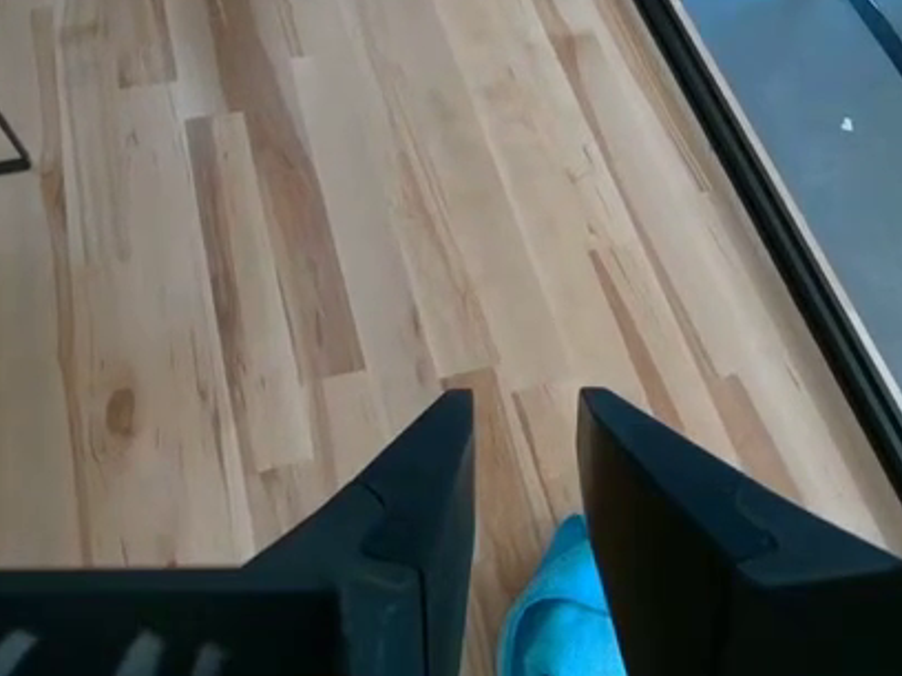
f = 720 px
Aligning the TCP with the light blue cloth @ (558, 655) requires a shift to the right.
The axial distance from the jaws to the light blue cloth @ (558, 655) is 19cm.
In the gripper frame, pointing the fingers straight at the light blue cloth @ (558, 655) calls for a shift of 4cm right and 25cm down.
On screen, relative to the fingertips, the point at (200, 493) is lower.
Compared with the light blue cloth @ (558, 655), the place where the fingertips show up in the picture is higher.
